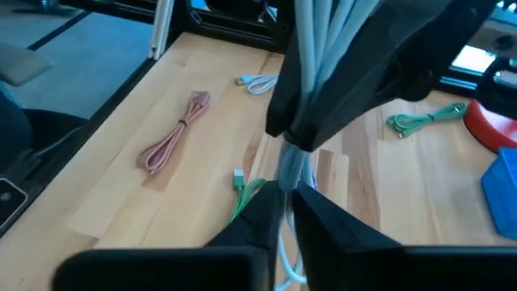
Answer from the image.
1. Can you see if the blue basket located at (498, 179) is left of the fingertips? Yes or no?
no
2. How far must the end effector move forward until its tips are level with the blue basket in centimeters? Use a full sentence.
Along where the gripper points, the separation between its tips and the blue basket is 21.3 centimeters.
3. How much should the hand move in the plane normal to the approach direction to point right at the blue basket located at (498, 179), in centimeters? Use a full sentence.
The alignment correction needed for the blue basket located at (498, 179) in the gripper frame is 30.2 centimeters right and 10.8 centimeters down.
